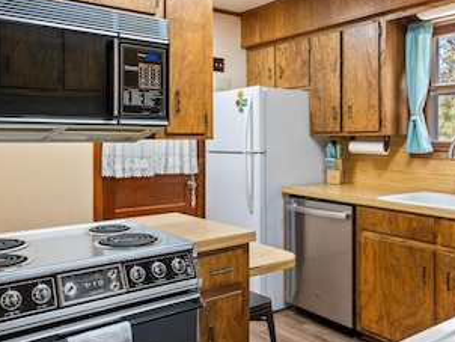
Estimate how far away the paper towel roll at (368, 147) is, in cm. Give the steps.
Opposite edges: (347, 148), (390, 146)
Real size ≈ 32.4 cm
Size in the image = √((390 − 347)² + (148 − 146)²) = 43 px
Focal length ≈ 490 px
Depth = focal length × real size ÷ size in the image = 490 × 32.4 ÷ 43 = 369.2 cm
